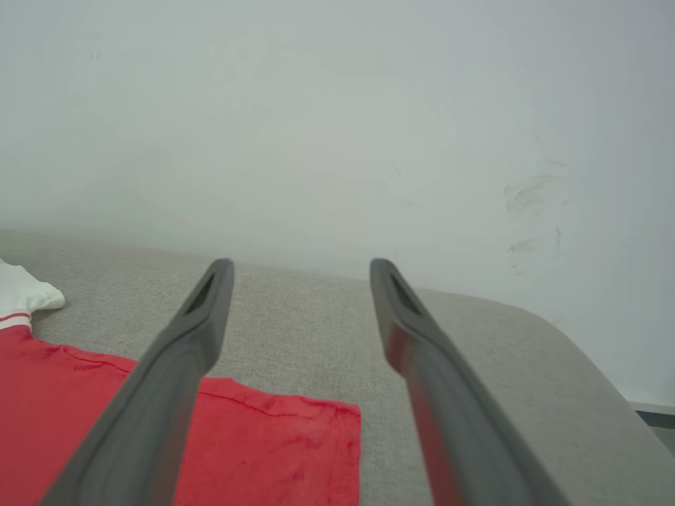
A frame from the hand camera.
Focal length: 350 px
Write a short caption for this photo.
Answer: Gripper above cloth on a grey surface
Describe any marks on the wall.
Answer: There are faint grey smudges or scuffs on the right side of the wall.
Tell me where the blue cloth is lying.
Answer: The cloth isn't blue but red, and it lies on the grey surface at the lower left.
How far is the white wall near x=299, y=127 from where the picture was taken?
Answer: 56.2 centimetres
